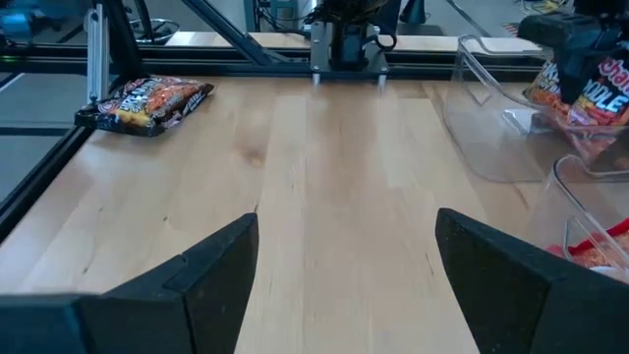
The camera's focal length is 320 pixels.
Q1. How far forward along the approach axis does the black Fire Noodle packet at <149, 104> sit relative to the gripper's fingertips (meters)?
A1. ~0.303 meters

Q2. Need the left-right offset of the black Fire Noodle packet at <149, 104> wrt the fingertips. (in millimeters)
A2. left: 214 millimeters

